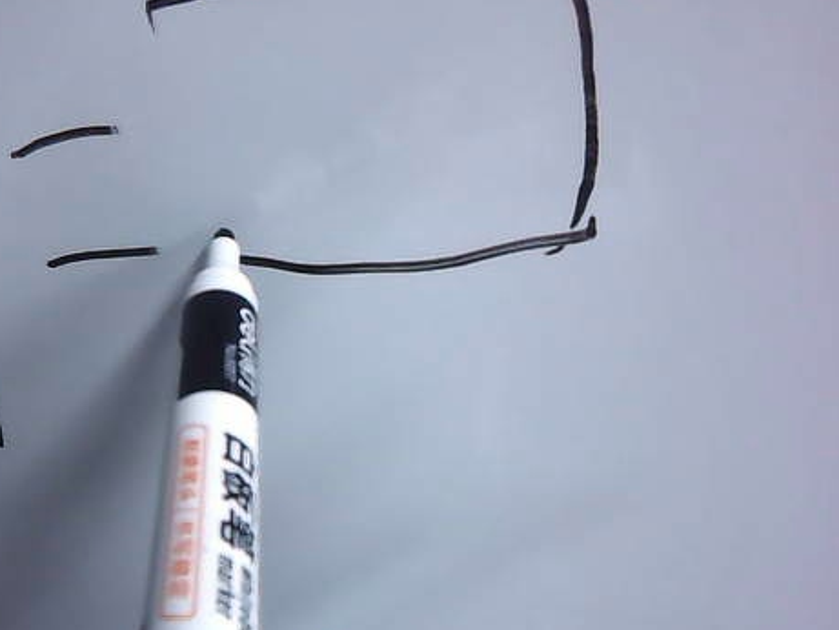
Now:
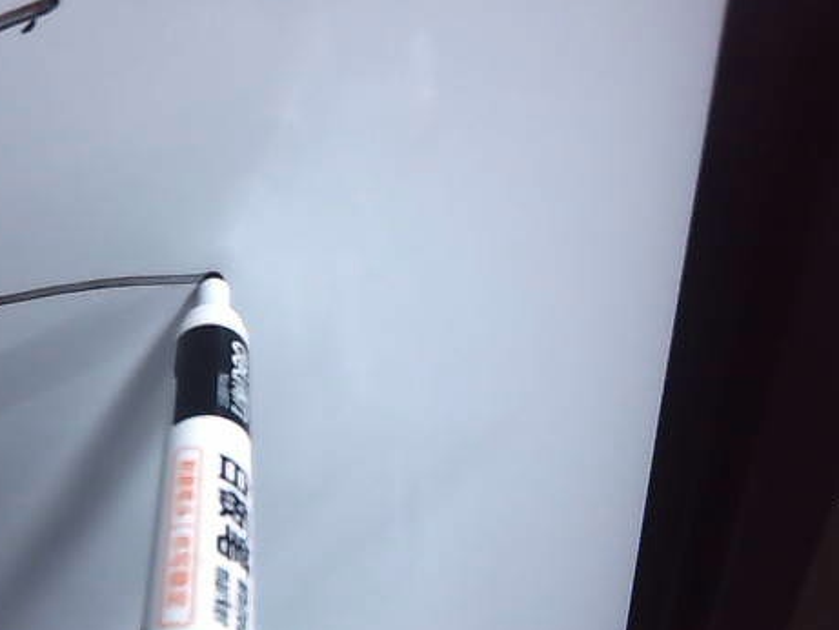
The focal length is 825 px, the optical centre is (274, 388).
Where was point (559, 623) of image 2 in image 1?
out of view
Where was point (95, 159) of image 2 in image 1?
[564, 360]
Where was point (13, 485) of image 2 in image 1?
[340, 609]
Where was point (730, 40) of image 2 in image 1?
out of view
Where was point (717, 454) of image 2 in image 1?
out of view
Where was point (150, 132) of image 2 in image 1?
[631, 346]
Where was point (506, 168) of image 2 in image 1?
out of view
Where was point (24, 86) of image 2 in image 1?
[523, 293]
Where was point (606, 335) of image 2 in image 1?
out of view
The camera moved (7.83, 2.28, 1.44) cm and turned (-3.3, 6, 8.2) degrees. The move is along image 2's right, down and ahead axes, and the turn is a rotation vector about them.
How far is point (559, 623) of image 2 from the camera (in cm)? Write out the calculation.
In image 1: out of view, so can't triangulate
Depth by eye ≈ 26.4 cm
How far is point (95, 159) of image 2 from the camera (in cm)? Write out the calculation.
In image 1: (564, 360)
Lens distortion: small
With the camera's turn undone = (564, 360) rotated by (3.3, -6, -8.2) degrees = (461, 280)
Disparity in x = 461 − 95 = 366 px
Pixels from centre = 461 − 274 = 187 px
Depth = (focal length × move right − pixels from centre × move ahead) / disparity = (825 × 7.83 − 187 × 1.44) / 366 = (6459.75 − 269.28) / 366 = 6190.47 / 366 = 16.9 cm
